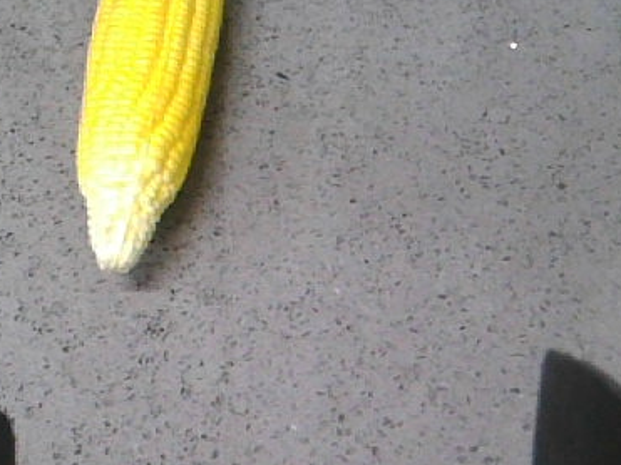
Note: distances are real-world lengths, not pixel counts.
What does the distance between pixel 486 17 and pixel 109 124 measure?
192 mm

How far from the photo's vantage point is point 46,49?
36.6 centimetres

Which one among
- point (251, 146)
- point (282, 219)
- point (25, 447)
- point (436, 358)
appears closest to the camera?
point (25, 447)

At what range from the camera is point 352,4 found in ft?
1.281

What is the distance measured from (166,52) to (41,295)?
10.1 cm

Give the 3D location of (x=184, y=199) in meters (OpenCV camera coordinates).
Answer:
(-0.049, -0.013, 0.322)

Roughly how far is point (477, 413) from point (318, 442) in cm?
5.4

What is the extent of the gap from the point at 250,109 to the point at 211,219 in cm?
6.0

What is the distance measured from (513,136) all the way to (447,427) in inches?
5.21

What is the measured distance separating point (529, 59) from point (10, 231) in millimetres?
234

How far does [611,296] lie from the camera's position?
0.304 meters

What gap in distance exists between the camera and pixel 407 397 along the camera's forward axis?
279 millimetres

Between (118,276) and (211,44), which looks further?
(211,44)

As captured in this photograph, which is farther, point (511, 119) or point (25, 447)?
point (511, 119)

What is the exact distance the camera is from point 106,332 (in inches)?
11.34

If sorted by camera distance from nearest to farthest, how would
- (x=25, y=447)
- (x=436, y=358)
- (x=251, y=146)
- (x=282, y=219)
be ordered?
1. (x=25, y=447)
2. (x=436, y=358)
3. (x=282, y=219)
4. (x=251, y=146)

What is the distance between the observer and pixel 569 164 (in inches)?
13.34

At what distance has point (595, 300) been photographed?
0.303 meters

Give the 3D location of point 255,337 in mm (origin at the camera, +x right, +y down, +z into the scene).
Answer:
(-19, 37, 289)

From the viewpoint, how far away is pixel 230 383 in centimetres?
27.8

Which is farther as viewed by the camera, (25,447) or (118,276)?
(118,276)

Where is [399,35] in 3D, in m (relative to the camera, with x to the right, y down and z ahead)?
(0.040, -0.090, 0.379)

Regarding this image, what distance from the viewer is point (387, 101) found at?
0.355 metres
